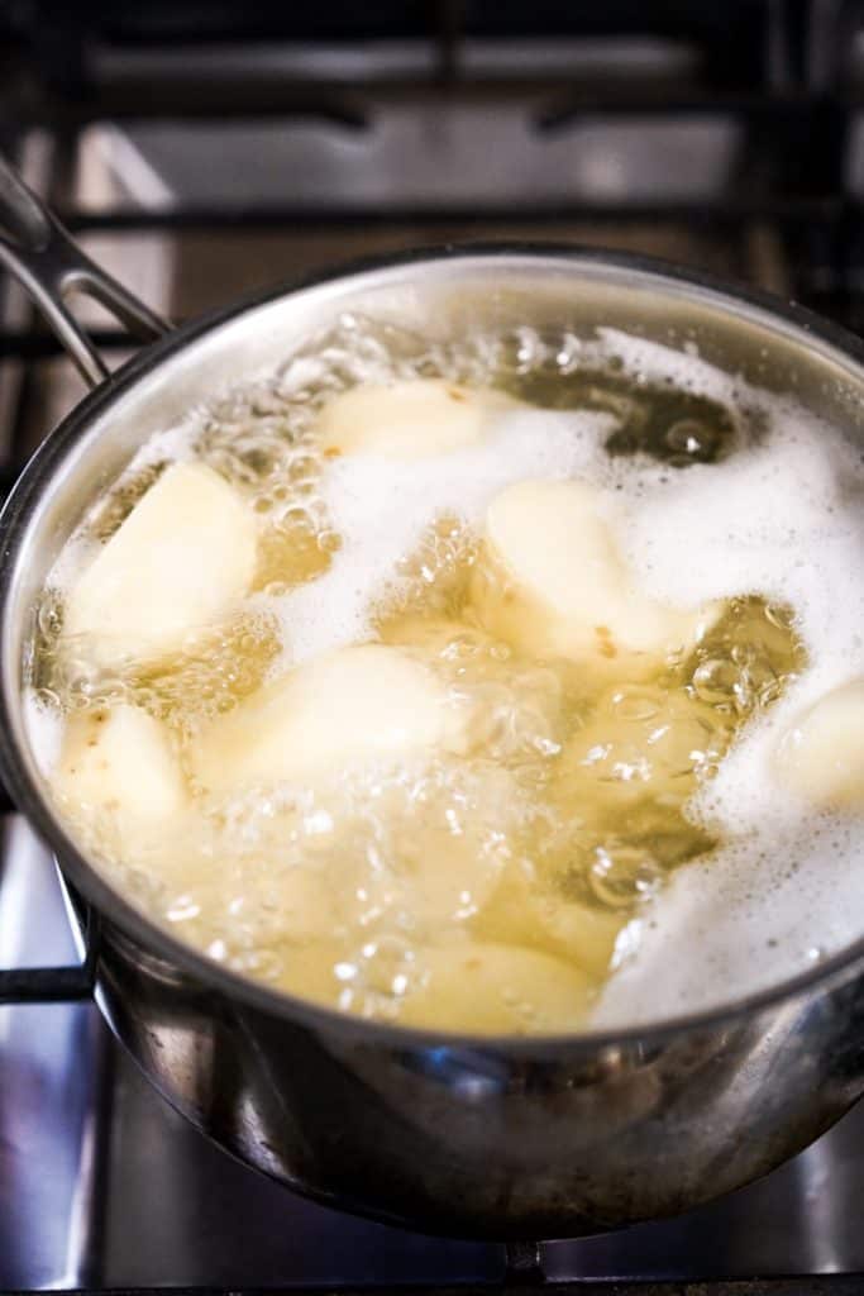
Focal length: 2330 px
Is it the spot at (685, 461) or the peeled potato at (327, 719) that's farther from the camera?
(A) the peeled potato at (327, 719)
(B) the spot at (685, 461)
B
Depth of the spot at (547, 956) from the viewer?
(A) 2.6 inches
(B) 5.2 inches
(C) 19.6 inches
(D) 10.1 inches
C
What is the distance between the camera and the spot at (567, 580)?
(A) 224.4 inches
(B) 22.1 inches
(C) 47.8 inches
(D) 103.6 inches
B
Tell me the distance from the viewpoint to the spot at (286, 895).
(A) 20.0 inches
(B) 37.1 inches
A
